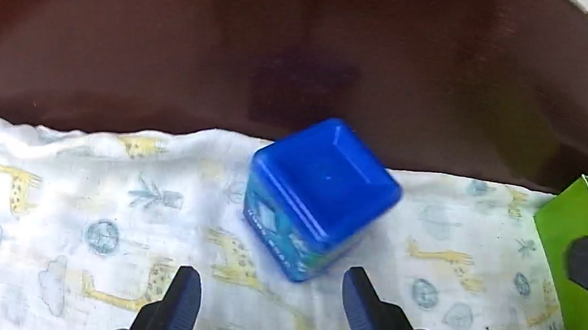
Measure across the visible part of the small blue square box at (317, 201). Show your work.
Physical span ≈ 5.3 cm
Edges: (270, 144), (351, 241)
Span in the image = √((351 - 270)² + (241 - 144)²) = 126 px
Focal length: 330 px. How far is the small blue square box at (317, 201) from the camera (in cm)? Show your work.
Depth = focal length · physical span / span in the image = 330 · 5.3 / 126 = 13.9 cm
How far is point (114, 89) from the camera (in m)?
0.147
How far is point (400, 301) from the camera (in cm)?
17.3
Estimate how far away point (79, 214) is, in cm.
16.0
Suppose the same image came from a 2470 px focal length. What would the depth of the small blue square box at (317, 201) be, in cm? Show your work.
Depth = focal length · physical span / span in the image = 2470 · 5.3 / 126 = 103.9 cm
